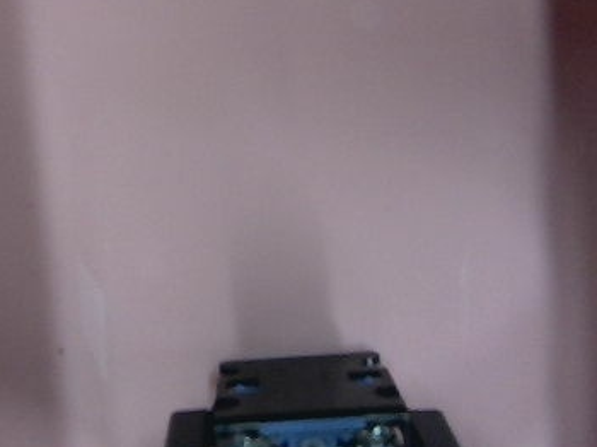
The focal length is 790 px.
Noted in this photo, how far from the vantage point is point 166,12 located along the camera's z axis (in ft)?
0.482

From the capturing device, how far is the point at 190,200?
0.508 ft

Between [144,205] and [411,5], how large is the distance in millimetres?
64

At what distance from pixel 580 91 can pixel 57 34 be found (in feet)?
0.333

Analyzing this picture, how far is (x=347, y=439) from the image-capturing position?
14.0 cm

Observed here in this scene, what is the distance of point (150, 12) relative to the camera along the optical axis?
5.78 inches

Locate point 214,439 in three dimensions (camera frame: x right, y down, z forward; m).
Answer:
(-0.015, 0.038, 0.142)

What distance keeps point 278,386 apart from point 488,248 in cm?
5.0

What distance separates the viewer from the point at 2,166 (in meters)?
0.151

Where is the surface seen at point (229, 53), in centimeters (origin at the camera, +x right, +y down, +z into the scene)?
(-1.3, -3.2, 15.0)

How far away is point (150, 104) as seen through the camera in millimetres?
151

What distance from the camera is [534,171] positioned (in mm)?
159

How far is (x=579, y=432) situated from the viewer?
171 millimetres

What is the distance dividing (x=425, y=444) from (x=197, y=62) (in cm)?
8.1

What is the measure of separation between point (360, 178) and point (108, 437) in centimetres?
7.4

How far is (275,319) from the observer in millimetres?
162

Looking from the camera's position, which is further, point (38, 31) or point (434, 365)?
point (434, 365)

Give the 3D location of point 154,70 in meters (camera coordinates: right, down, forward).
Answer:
(-0.028, -0.029, 0.149)
